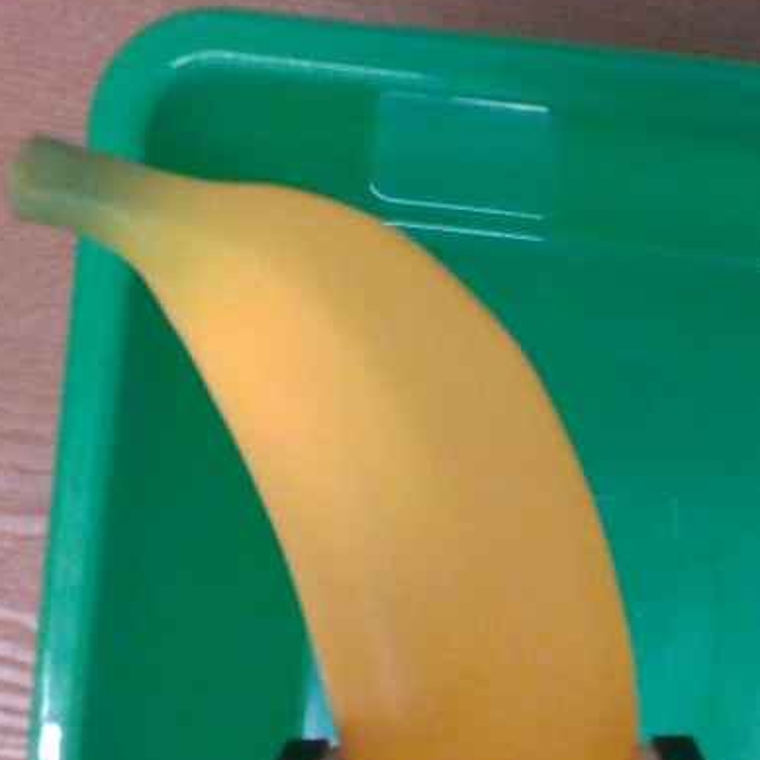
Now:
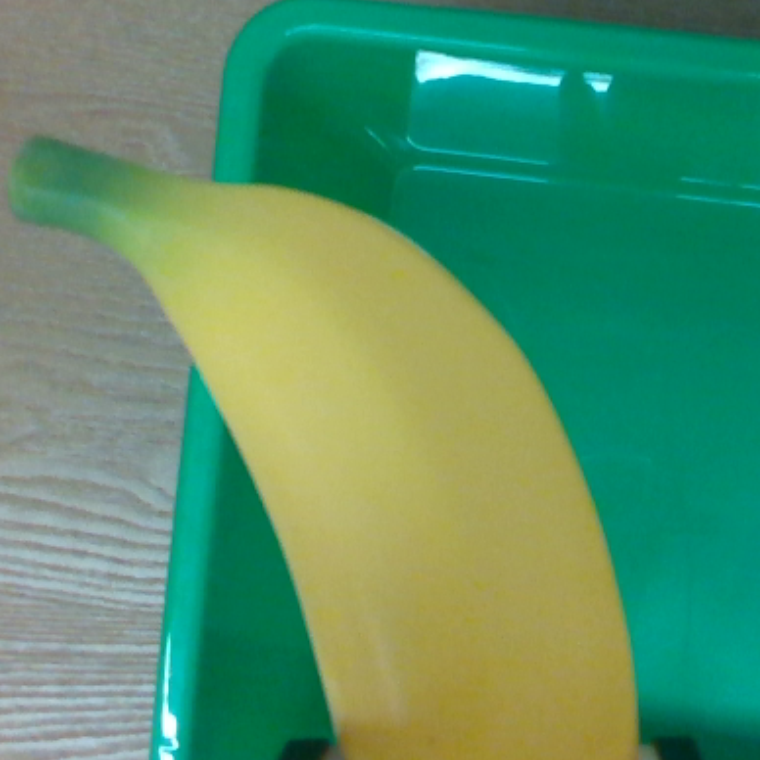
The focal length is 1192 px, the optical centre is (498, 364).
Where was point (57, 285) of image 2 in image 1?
out of view
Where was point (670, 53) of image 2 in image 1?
[717, 89]
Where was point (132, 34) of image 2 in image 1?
[23, 55]
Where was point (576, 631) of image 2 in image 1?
moved
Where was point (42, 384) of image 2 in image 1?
out of view
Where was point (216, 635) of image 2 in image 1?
out of view
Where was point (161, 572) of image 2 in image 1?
hidden
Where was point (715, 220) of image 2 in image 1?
out of view
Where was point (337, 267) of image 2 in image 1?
moved
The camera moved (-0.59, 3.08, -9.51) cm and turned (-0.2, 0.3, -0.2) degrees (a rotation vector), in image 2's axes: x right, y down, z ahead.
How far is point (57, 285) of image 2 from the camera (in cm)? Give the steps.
Match in image 1: out of view, so can't triangulate
Estimated depth ~ 47.2 cm
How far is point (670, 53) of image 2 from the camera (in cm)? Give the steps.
Match in image 1: (717, 89)
Lens distortion: small
Corrected for the turn = (717, 89) rotated by (0.2, -0.3, 0.2) degrees = (712, 86)
Disparity in x = 712 - 670 = 42 px
Pixels from centre = 712 - 498 = 214 px
Depth = (focal length * move right - pixels from centre * move ahead) / disparity = (1192 * (-0.59) - 214 * (-9.51)) / 42 = (-703.28 - (-2035.14)) / 42 = 1331.86 / 42 = 31.7 cm
